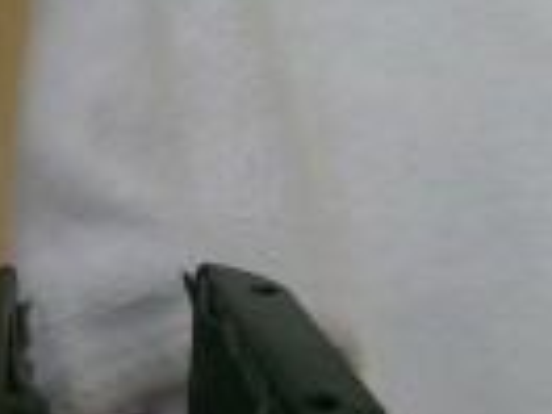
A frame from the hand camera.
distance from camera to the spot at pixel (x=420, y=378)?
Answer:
I'd say 18.2 centimeters.
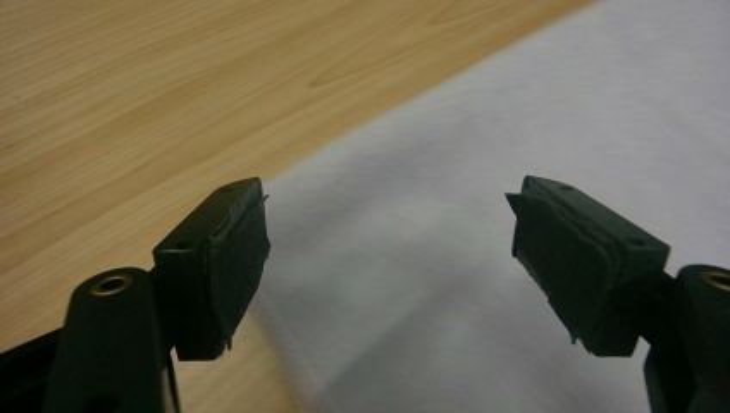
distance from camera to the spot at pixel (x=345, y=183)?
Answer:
I'd say 15.5 centimeters.
